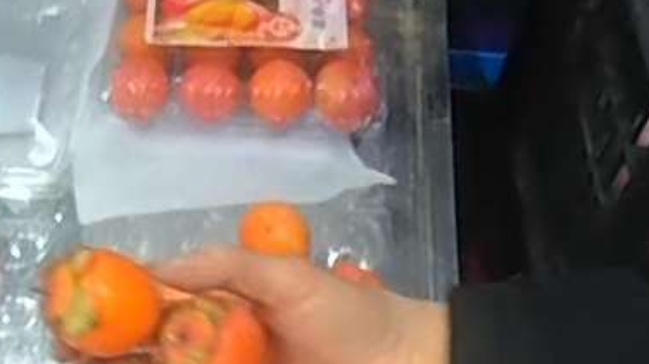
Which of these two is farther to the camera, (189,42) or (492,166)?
(492,166)

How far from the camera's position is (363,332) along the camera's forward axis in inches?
16.17

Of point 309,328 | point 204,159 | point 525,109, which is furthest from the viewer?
point 525,109

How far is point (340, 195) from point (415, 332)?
0.226m

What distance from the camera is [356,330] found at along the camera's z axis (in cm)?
41.0

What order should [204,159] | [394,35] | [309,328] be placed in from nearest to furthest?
[309,328] < [204,159] < [394,35]

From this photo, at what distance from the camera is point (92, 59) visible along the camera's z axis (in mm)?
677

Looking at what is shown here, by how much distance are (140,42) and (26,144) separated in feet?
0.340

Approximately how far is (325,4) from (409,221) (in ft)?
0.530

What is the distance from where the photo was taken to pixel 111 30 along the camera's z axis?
70.1 centimetres

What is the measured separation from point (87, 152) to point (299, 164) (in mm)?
139

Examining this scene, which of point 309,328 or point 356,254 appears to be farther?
point 356,254

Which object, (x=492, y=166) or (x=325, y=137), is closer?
(x=325, y=137)

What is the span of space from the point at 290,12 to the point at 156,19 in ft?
0.303

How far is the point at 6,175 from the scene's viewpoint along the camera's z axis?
67.0 cm

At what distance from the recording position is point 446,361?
0.423 metres

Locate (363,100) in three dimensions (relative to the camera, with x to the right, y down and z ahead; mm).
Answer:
(26, -54, 677)

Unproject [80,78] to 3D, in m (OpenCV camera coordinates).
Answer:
(-0.162, -0.069, 0.669)

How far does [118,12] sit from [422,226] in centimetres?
26.2

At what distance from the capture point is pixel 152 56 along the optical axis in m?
0.675

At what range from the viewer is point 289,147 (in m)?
0.678

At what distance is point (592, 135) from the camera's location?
31.92 inches

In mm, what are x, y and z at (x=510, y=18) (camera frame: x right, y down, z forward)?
(152, -134, 843)
